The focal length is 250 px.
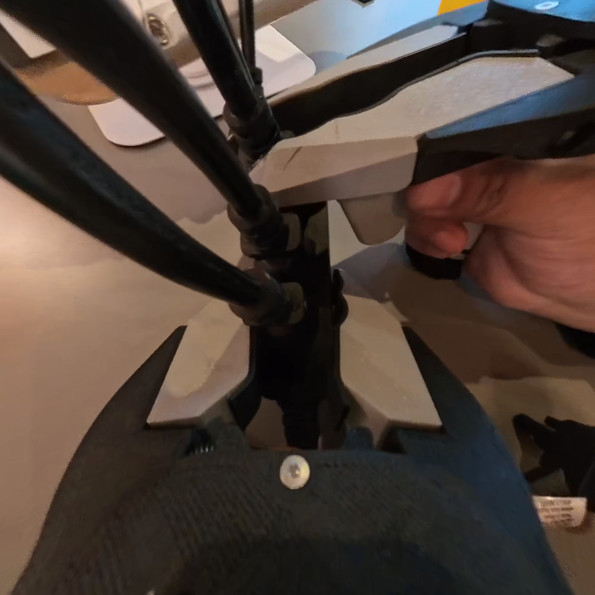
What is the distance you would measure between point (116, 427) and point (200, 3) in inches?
3.83

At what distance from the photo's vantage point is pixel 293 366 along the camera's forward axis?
0.341 feet

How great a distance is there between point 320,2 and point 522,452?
526mm

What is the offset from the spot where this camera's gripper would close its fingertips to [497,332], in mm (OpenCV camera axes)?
(133, 38, 13)

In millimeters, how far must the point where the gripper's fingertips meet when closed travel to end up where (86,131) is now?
249

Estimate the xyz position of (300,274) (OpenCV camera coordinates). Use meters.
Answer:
(0.001, -0.009, 0.096)

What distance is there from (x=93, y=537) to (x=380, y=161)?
0.337ft

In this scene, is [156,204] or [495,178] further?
[156,204]

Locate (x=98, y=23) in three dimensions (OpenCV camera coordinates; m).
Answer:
(-0.022, -0.031, 0.028)

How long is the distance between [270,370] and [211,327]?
31 millimetres

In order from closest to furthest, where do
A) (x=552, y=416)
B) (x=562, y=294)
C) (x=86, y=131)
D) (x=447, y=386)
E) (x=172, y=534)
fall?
(x=172, y=534) < (x=447, y=386) < (x=562, y=294) < (x=552, y=416) < (x=86, y=131)

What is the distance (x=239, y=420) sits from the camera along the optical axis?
0.237ft

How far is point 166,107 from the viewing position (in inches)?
1.48

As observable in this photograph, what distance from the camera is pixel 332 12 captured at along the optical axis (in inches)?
12.72

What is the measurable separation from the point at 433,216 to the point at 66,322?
0.713 ft

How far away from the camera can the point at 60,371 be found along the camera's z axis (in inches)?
5.92

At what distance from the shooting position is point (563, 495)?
0.12 metres

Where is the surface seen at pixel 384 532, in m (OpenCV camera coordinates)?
(0.015, 0.040, 0.042)

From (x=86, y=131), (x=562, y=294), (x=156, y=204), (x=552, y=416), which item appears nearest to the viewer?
(x=562, y=294)

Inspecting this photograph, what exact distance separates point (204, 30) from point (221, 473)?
9.5 centimetres

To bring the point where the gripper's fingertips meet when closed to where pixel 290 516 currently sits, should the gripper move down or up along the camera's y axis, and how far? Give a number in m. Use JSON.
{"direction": "down", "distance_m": 0.053}

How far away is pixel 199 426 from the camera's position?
0.06 metres

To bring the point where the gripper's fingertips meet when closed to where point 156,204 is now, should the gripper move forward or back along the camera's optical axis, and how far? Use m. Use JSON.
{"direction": "forward", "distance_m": 0.048}

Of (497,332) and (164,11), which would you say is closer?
(164,11)

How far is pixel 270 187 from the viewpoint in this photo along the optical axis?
8.3 centimetres

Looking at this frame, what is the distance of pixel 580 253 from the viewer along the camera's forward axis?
94mm

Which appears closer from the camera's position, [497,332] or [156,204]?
[497,332]
